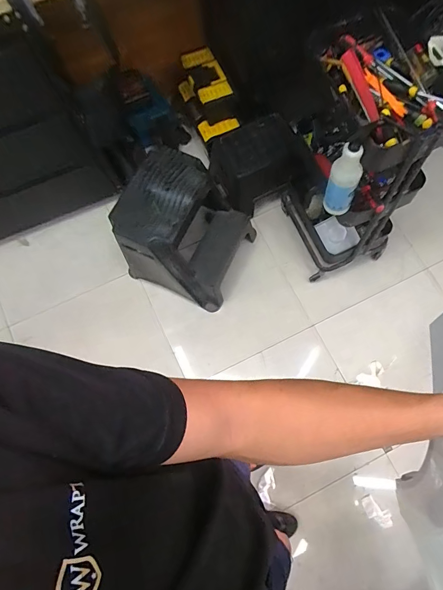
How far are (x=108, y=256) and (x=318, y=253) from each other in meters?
0.998

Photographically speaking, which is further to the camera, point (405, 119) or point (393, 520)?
point (393, 520)

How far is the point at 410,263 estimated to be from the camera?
1611 mm

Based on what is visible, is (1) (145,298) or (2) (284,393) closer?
(2) (284,393)

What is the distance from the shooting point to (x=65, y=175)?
1.689 meters

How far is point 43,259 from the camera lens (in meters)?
1.842

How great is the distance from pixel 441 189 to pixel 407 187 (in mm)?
715

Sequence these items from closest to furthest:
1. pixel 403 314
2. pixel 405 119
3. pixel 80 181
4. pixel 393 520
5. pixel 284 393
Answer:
pixel 284 393, pixel 405 119, pixel 393 520, pixel 403 314, pixel 80 181

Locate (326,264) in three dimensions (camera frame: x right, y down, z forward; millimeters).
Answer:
(472, -131, 1530)

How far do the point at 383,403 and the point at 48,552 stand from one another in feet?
0.918

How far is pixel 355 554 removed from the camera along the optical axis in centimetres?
120.5

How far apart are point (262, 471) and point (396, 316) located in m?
0.903

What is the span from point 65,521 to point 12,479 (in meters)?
0.036

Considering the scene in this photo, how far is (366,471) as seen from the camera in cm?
129.1

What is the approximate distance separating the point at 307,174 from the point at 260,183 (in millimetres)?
211

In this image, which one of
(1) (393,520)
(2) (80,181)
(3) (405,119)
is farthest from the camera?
(2) (80,181)

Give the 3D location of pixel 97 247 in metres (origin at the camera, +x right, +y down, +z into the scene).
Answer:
(-0.581, -0.218, 1.790)

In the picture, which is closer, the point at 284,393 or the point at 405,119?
the point at 284,393

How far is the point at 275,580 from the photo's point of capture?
57.9cm

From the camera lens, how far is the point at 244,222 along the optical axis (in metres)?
1.523

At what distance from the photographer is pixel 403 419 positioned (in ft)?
0.993

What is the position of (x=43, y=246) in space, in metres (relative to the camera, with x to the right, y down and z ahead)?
(-0.857, -0.224, 1.843)

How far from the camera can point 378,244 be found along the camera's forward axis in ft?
4.887
